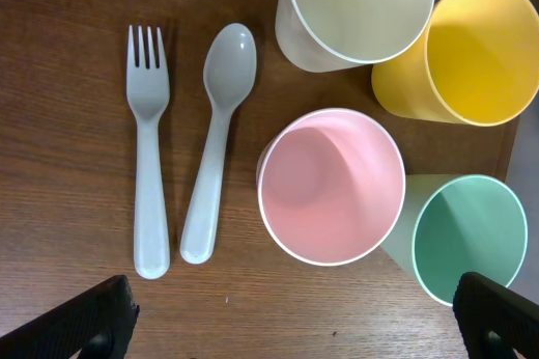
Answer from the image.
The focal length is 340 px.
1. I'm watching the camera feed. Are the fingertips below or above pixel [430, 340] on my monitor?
above
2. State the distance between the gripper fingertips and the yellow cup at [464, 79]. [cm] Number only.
20.1
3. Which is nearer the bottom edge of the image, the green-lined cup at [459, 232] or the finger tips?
the finger tips
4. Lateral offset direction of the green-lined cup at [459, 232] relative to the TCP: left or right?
right
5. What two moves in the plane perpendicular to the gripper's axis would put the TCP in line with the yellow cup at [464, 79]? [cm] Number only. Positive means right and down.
[11.4, -2.9]
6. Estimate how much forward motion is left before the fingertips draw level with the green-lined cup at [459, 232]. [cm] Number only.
12.1
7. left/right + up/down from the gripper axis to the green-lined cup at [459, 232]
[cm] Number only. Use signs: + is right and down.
[11.3, 6.8]
